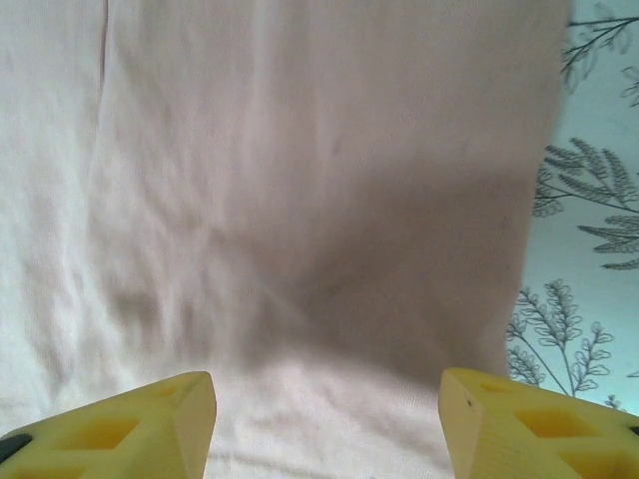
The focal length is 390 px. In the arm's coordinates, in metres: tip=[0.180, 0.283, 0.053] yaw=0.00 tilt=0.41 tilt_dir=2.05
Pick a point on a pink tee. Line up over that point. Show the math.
Pink tee: pixel (328, 289)
Spot straight below the gripper: (348, 337)
Error right in the picture ~ -0.007 m
Error up in the picture ~ 0.016 m
Picture right, in the arm's axes = (cos(yaw), sin(yaw)) = (cos(0.00), sin(0.00)) = (1.000, 0.000)
Picture up, in the arm's axes = (-sin(yaw), cos(yaw)) = (0.000, 1.000)
Move = error right * picture right + error up * picture up = -0.007 * (1.000, 0.000) + 0.016 * (0.000, 1.000) = (-0.007, 0.016) m
New position = tip + move = (0.180, 0.283) + (-0.007, 0.016) = (0.173, 0.299) m
Length of the move = sqrt((-0.007)**2 + 0.016**2) = 0.017 m
Lined up before the move (within 0.02 m)? 0.017 < 0.02, so yes
